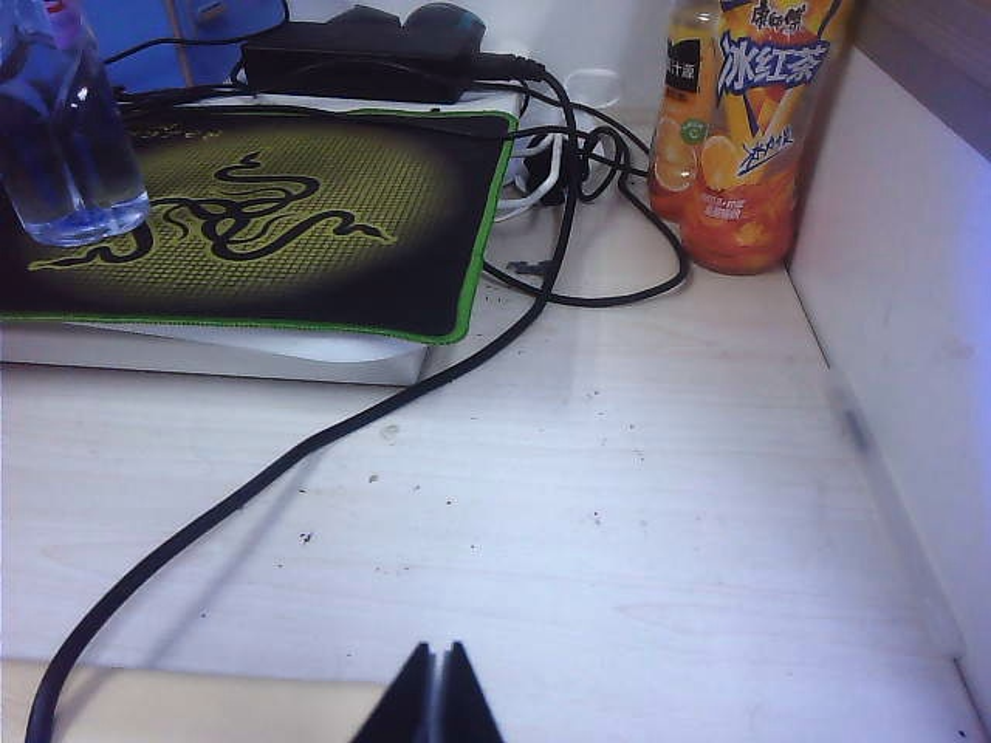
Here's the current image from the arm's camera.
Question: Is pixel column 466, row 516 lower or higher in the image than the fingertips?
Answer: higher

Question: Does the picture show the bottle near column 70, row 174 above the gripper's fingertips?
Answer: yes

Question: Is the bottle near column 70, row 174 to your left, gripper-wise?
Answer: yes

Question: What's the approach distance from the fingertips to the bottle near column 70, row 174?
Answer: 24.4 cm

